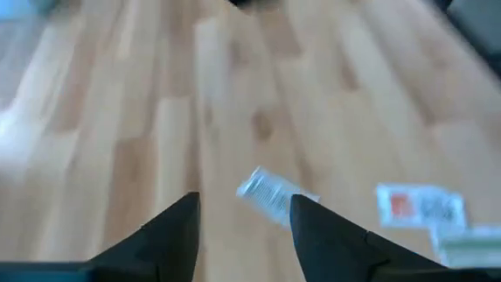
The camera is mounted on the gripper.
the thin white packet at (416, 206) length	7 cm
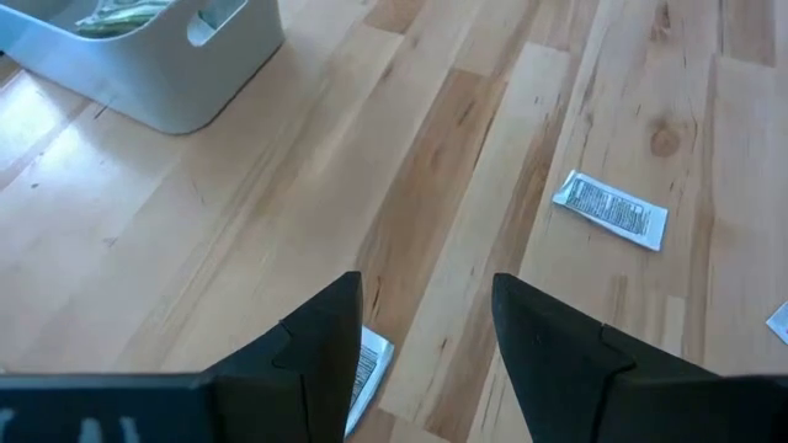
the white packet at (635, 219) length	6 cm
